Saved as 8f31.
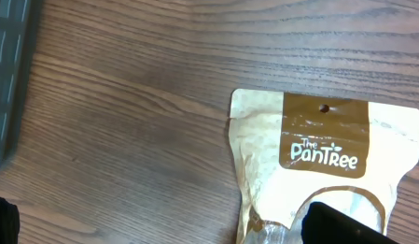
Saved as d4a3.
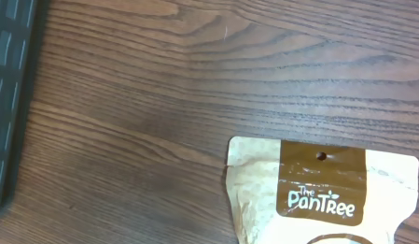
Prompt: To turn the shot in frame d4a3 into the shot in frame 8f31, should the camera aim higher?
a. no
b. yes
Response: a

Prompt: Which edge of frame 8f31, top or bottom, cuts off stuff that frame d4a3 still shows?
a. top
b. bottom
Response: a

